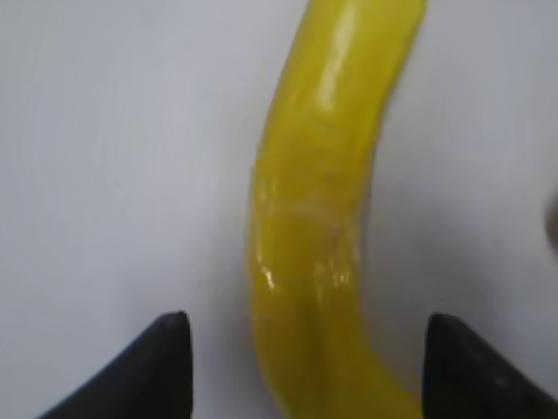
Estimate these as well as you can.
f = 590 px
**How far past the fingertips, in the pointing direction, is the banana @ 325,230 (cm)? Just the number.**
4.7

**lateral/vertical alignment correction for the banana @ 325,230
Give it in cm.**
right 0.6 / up 0.6

